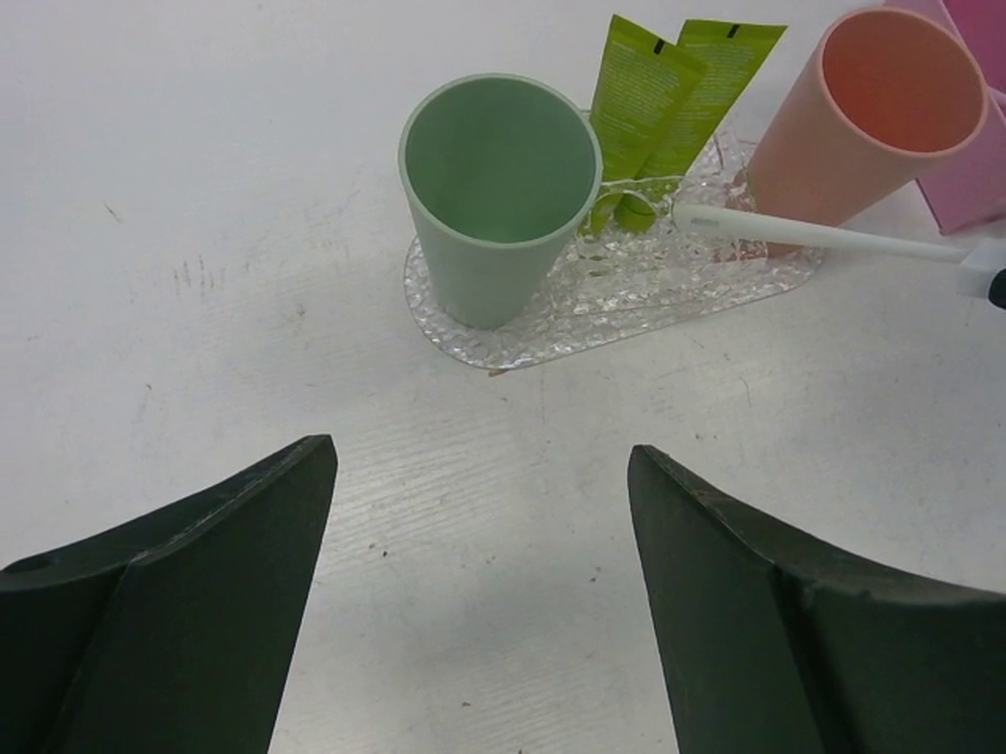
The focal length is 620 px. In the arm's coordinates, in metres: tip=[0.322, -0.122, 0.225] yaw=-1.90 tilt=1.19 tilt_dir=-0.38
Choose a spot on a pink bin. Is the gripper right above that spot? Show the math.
Pink bin: at (965, 187)
Spot straight below the gripper: (455, 522)
Gap right in the picture ≈ 0.331 m
Gap up in the picture ≈ 0.219 m
Picture right, in the arm's axes = (cos(yaw), sin(yaw)) = (cos(-1.90), sin(-1.90)) = (-0.323, -0.946)
Picture up, in the arm's axes = (-sin(yaw), cos(yaw)) = (0.946, -0.323)
Move = gap right · picture right + gap up · picture up = 0.331 · (-0.323, -0.946) + 0.219 · (0.946, -0.323) = (0.100, -0.384) m
New position = tip + move = (0.322, -0.122) + (0.100, -0.384) = (0.422, -0.506) m
Distance to move = √(0.100² + (-0.384)²) = 0.397 m
Lined up (within 0.02 m)? 0.397 ≥ 0.02, so no
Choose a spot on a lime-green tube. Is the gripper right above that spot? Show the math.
Lime-green tube: at (734, 51)
Spot straight below the gripper: (455, 522)
Gap right in the picture ≈ 0.114 m
Gap up in the picture ≈ 0.195 m
Picture right, in the arm's axes = (cos(yaw), sin(yaw)) = (cos(-1.90), sin(-1.90)) = (-0.323, -0.946)
Picture up, in the arm's axes = (-sin(yaw), cos(yaw)) = (0.946, -0.323)
Move = gap right · picture right + gap up · picture up = 0.114 · (-0.323, -0.946) + 0.195 · (0.946, -0.323) = (0.148, -0.171) m
New position = tip + move = (0.322, -0.122) + (0.148, -0.171) = (0.470, -0.293) m
Distance to move = √(0.148² + (-0.171)²) = 0.226 m
Lined up (within 0.02 m)? 0.226 ≥ 0.02, so no
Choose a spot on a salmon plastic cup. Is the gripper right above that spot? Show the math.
Salmon plastic cup: at (888, 98)
Spot straight below the gripper: (455, 522)
Gap right in the picture ≈ 0.230 m
Gap up in the picture ≈ 0.226 m
Picture right, in the arm's axes = (cos(yaw), sin(yaw)) = (cos(-1.90), sin(-1.90)) = (-0.323, -0.946)
Picture up, in the arm's axes = (-sin(yaw), cos(yaw)) = (0.946, -0.323)
Move = gap right · picture right + gap up · picture up = 0.230 · (-0.323, -0.946) + 0.226 · (0.946, -0.323) = (0.140, -0.291) m
New position = tip + move = (0.322, -0.122) + (0.140, -0.291) = (0.462, -0.413) m
Distance to move = √(0.140² + (-0.291)²) = 0.323 m
Lined up (within 0.02 m)? 0.323 ≥ 0.02, so no
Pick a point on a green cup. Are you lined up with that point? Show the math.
Green cup: at (497, 153)
Spot straight below the gripper: (455, 522)
Gap right in the picture ≈ 0.013 m
Gap up in the picture ≈ 0.178 m
Picture right, in the arm's axes = (cos(yaw), sin(yaw)) = (cos(-1.90), sin(-1.90)) = (-0.323, -0.946)
Picture up, in the arm's axes = (-sin(yaw), cos(yaw)) = (0.946, -0.323)
Move = gap right · picture right + gap up · picture up = 0.013 · (-0.323, -0.946) + 0.178 · (0.946, -0.323) = (0.164, -0.070) m
New position = tip + move = (0.322, -0.122) + (0.164, -0.070) = (0.486, -0.192) m
Distance to move = √(0.164² + (-0.070)²) = 0.178 m
Lined up (within 0.02 m)? 0.178 ≥ 0.02, so no
